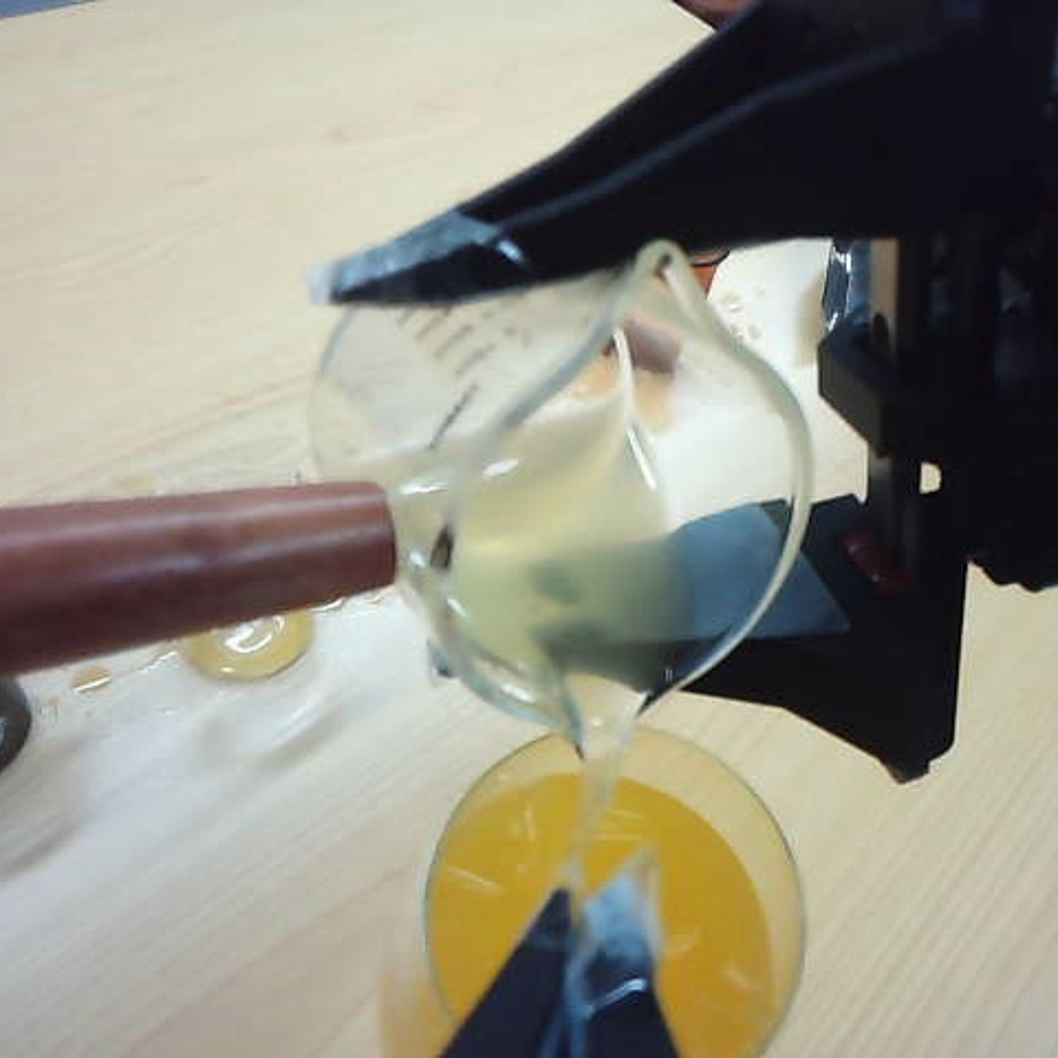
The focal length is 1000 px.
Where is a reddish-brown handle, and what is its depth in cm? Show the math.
Position in the image: (177, 574)
Edges: (171, 497), (187, 632)
Size in the image = √((187 − 171)² + (632 − 497)²) = 136 px
True size ≈ 1.6 cm
Depth = focal length × true size ÷ size in the image = 1000 × 1.6 ÷ 136 = 11.8 cm
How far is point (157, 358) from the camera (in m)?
0.473
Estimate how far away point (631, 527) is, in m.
0.145
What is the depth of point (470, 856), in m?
0.171
